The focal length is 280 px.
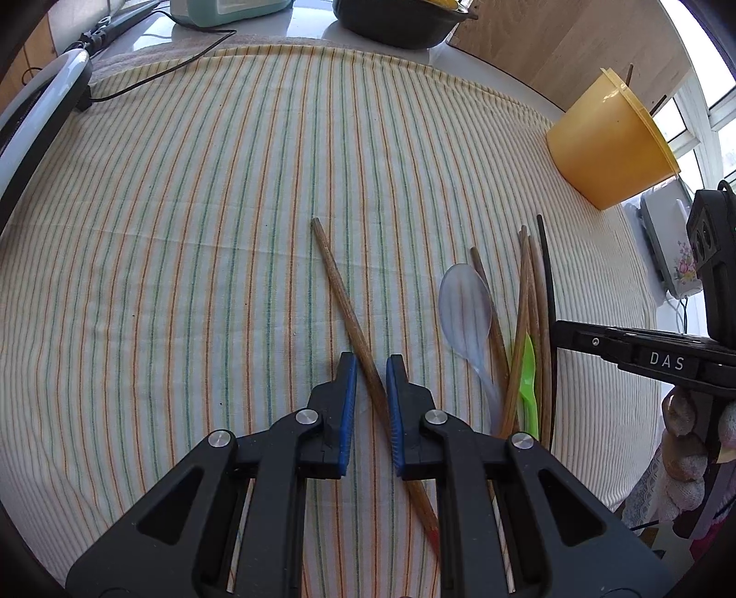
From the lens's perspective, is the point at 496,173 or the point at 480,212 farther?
the point at 496,173

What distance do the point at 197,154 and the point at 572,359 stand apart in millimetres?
291

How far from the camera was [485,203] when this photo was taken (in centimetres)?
18.2

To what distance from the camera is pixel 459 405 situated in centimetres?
13.6

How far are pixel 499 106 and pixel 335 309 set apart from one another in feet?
0.97

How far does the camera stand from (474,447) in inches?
2.45

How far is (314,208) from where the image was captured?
13.9 cm

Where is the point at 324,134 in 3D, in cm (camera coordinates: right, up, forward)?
(-2.7, 9.9, 15.5)

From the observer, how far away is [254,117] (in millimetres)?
143

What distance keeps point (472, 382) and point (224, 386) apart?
0.12 meters

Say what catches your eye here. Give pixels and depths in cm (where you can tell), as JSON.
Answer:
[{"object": "black chopstick", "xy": [549, 294], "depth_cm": 17.9}, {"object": "dark pot", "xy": [395, 23]}, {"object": "clear plastic spoon", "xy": [465, 308]}, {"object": "brown wooden chopstick", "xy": [342, 294], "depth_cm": 13.0}, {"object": "striped cloth", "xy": [183, 229], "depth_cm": 11.5}, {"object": "green plastic spoon", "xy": [527, 382], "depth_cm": 14.8}]

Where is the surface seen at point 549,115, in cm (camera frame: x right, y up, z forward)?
(29.1, 28.7, 32.0)

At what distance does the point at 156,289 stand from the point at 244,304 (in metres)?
0.04

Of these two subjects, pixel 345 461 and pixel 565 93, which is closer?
pixel 345 461

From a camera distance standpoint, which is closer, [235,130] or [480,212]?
[235,130]

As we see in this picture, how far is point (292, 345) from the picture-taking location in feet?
0.39

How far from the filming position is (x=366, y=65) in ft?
0.62

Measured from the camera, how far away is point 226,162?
0.427 feet
